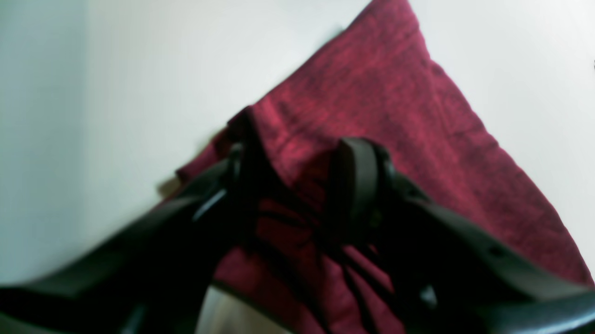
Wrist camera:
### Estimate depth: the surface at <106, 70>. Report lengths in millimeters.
105 mm.

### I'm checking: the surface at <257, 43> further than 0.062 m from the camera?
yes

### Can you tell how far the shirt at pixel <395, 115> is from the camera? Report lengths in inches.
Around 6.0 in.

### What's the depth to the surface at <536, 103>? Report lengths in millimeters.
About 196 mm.

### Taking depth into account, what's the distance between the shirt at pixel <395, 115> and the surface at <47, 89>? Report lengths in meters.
Somewhere around 0.166 m.

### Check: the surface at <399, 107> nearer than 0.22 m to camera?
yes

